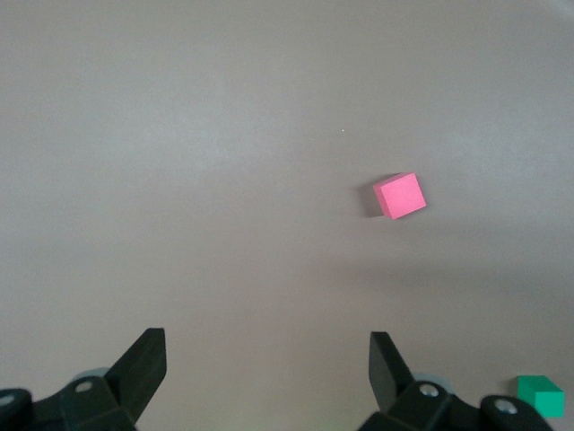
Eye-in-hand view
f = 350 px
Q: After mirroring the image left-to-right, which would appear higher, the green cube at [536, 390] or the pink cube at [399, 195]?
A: the pink cube
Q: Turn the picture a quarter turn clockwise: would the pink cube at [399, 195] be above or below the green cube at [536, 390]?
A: above
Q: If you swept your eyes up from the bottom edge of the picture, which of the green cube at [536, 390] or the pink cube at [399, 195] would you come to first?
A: the green cube
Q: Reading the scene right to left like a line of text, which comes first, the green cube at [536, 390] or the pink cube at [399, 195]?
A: the green cube
